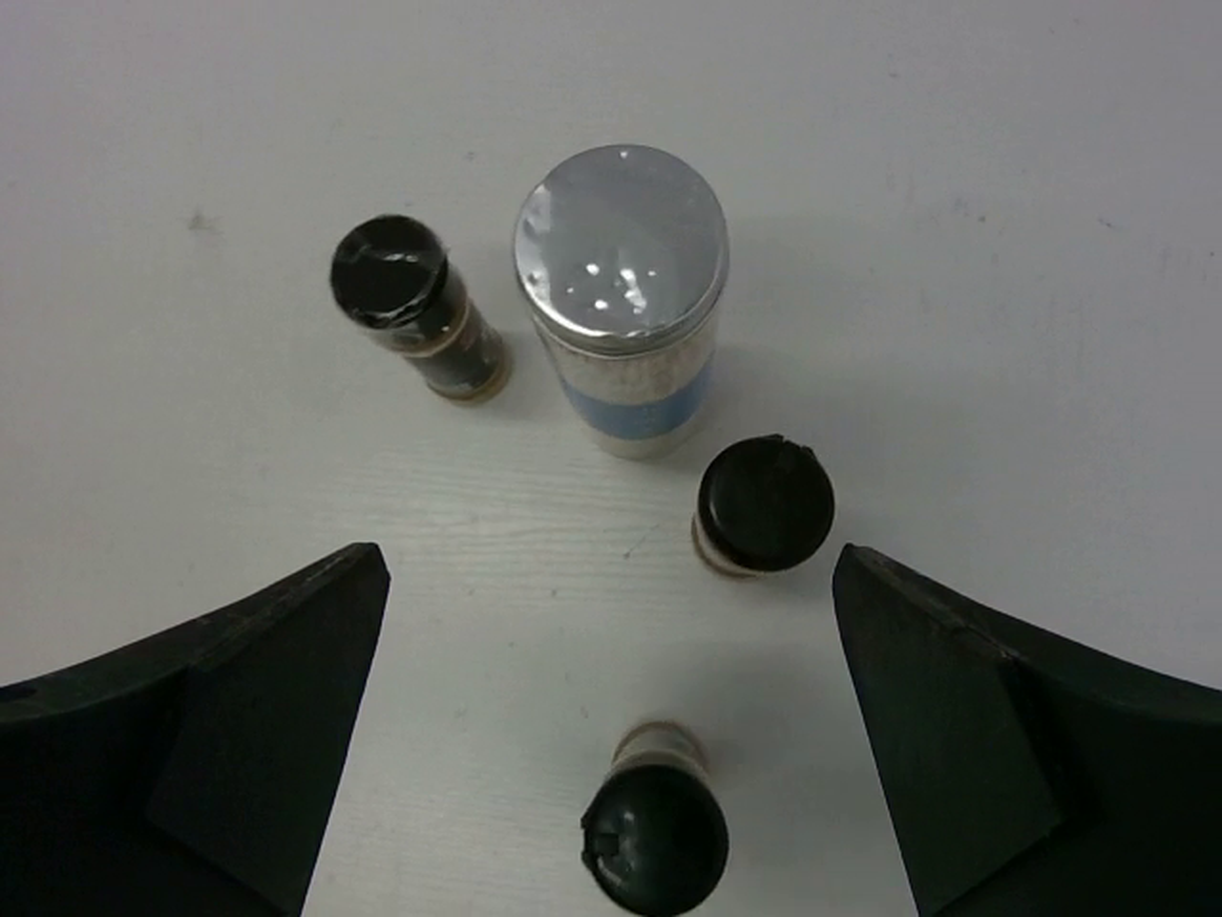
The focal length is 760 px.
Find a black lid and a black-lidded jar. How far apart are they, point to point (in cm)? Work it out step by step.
Black lid: at (766, 507), depth ≈ 22.3 cm
Black-lidded jar: at (396, 285), depth ≈ 24.6 cm
Offset in the image plane ≈ 13.6 cm
Depth offset = 24.6 - 22.3 = 2.3 cm
Distance = √(offset in the image plane² + depth offset²) = √(13.6² + 2.3²) = 13.8 cm
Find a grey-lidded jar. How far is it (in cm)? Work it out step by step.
Pixel: (621, 243)
Edge pixels: (540, 332), (726, 264)
Size in pixels = √((726 - 540)² + (332 - 264)²) = 198 px
Actual size ≈ 5.3 cm
Depth = focal length × actual size / size in pixels = 760 × 5.3 / 198 = 20.3 cm
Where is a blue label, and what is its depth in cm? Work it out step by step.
Pixel: (625, 421)
Edge pixels: (582, 413), (703, 395)
Size in pixels = √((703 - 582)² + (413 - 395)²) = 122 px
Actual size ≈ 4.5 cm
Depth = focal length × actual size / size in pixels = 760 × 4.5 / 122 = 28.0 cm
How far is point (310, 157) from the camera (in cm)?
37.8
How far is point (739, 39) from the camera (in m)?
0.373
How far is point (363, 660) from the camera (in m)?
0.139
